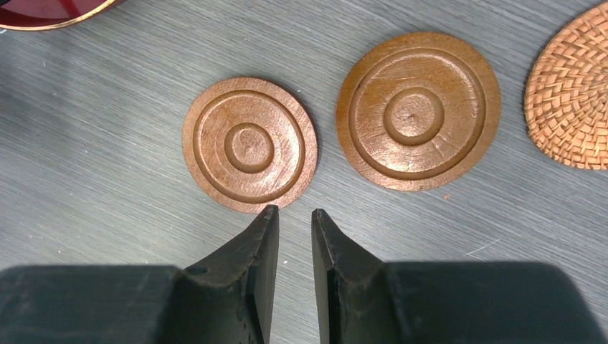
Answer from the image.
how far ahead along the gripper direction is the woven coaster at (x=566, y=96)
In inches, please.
3.3

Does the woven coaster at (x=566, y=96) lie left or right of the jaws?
right

